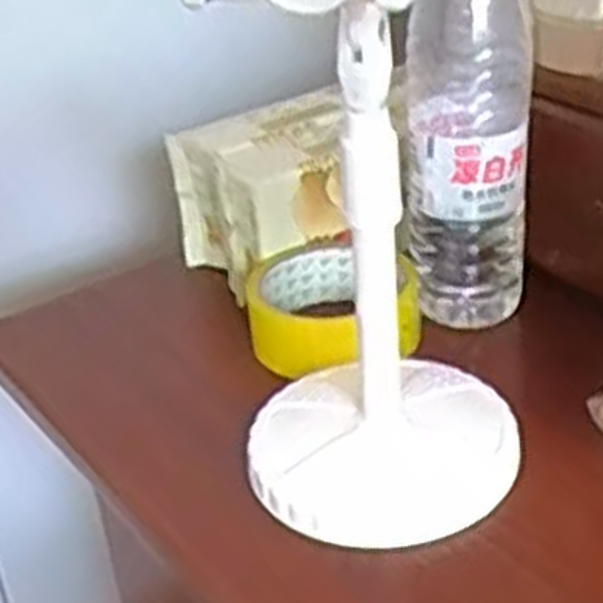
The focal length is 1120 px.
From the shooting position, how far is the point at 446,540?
1.574 feet

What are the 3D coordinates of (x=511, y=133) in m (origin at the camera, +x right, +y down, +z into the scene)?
(0.104, -0.084, 0.552)

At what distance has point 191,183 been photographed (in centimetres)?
67.5

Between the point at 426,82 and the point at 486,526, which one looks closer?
the point at 486,526

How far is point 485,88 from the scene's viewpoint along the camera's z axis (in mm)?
539

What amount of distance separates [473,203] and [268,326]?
13.1cm

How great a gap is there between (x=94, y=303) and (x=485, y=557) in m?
0.310

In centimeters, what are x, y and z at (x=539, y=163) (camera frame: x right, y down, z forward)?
(13.6, -7.9, 63.2)

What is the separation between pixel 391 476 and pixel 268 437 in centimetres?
6.3

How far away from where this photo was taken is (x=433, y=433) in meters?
0.507

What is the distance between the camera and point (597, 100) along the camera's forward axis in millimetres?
578

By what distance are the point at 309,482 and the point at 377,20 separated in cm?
20.1

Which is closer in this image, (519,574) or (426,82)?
(519,574)

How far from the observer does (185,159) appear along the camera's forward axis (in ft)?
2.195

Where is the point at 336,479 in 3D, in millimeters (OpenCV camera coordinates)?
(15, 79, 495)

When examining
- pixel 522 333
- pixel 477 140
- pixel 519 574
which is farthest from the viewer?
pixel 522 333

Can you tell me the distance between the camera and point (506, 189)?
0.569 metres

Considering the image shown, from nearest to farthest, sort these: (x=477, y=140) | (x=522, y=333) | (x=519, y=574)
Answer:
(x=519, y=574)
(x=477, y=140)
(x=522, y=333)

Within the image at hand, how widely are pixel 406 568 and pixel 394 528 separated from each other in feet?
0.059

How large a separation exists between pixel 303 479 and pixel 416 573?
0.212 ft

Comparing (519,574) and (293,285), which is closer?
(519,574)

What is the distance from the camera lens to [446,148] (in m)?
0.553

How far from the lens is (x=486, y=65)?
0.535 metres
